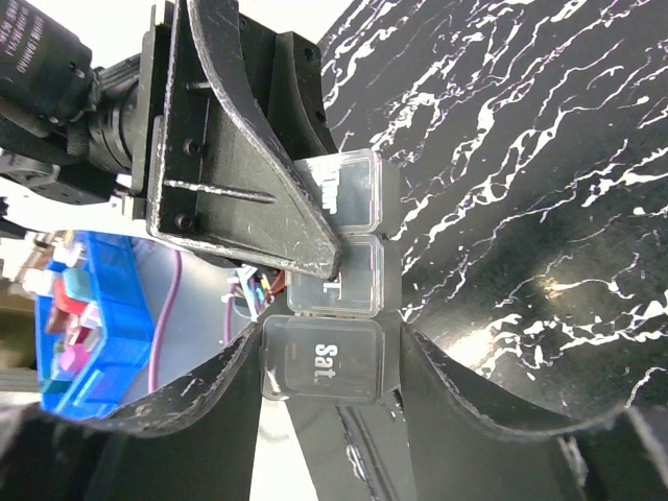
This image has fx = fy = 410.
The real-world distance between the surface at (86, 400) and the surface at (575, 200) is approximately 634 millimetres.
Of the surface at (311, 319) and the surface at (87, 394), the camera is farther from the surface at (87, 394).
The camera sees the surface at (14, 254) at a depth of 840 millimetres.
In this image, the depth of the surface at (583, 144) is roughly 325 millimetres.
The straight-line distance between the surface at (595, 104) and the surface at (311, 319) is 324 millimetres.
